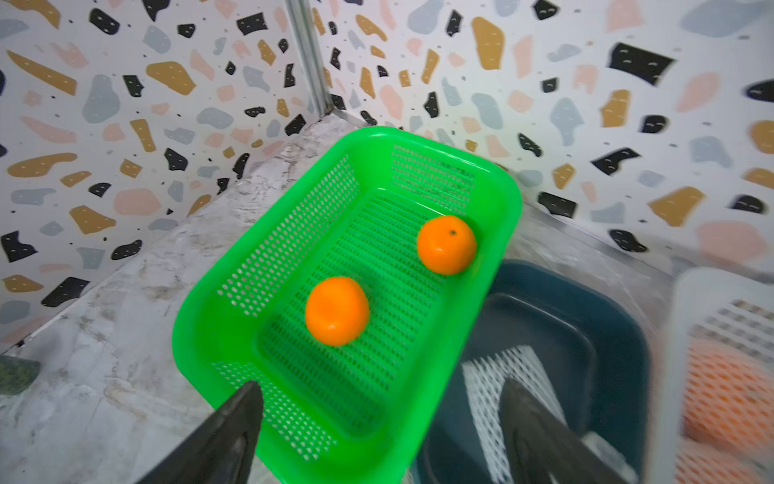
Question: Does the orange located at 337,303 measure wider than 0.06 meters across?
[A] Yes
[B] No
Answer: [A]

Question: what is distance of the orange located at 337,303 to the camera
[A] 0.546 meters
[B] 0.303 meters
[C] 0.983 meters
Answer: [B]

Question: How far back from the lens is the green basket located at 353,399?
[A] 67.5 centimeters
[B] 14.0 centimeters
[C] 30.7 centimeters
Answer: [C]

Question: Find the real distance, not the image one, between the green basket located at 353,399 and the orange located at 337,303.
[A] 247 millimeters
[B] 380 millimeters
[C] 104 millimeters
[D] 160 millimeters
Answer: [C]

